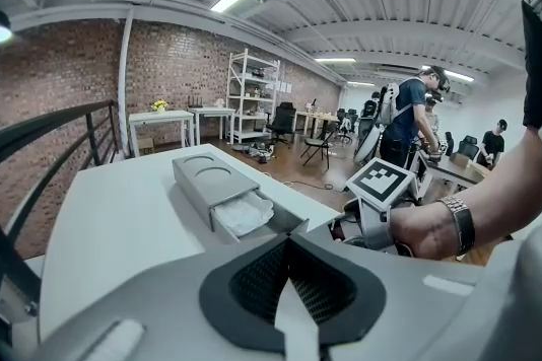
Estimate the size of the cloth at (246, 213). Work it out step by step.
Actual size: about 9.1 cm
Edge pixels: (221, 224), (272, 202)
Size in pixels = sqrt((272 - 221)^2 + (224 - 202)^2) = 56 px
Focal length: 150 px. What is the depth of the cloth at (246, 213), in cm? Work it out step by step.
Distance = focal length * actual size / size in pixels = 150 * 9.1 / 56 = 24.4 cm
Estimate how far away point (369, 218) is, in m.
0.147
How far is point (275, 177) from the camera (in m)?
1.973
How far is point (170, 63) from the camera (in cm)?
195.8
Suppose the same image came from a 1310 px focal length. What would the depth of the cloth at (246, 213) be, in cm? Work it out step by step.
Distance = focal length * actual size / size in pixels = 1310 * 9.1 / 56 = 212.9 cm
